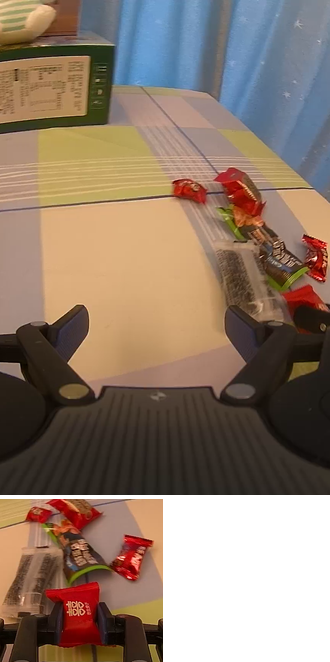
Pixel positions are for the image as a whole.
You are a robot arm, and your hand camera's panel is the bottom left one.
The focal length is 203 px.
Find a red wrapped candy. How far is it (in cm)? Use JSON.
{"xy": [132, 558], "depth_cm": 20.1}
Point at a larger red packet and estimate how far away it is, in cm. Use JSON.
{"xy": [76, 509], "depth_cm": 26.0}
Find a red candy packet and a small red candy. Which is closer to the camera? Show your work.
Red candy packet: at (77, 611), depth: about 13.4 cm
Small red candy: at (38, 514), depth: about 29.0 cm
Depths: 13.4 < 29.0
Closer to the camera: red candy packet
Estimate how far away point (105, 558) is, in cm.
22.7
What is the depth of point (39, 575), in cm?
19.7
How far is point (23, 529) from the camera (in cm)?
29.3
